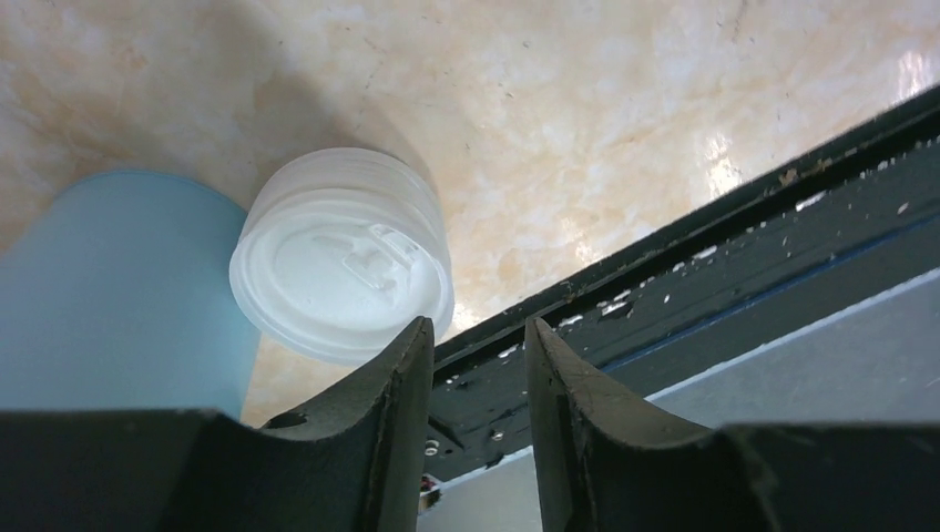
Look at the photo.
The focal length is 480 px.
Forward distance along the gripper's pointing direction, fingertips to the light blue cup at (129, 335), in inches?
0.3 in
Determine if the end effector, advanced 1 in along its pointing direction, would still be short of the white lid at (340, 263).
yes
L/R offset to the light blue cup at (129, 335) from the tips, in inches?
left by 4.9 in
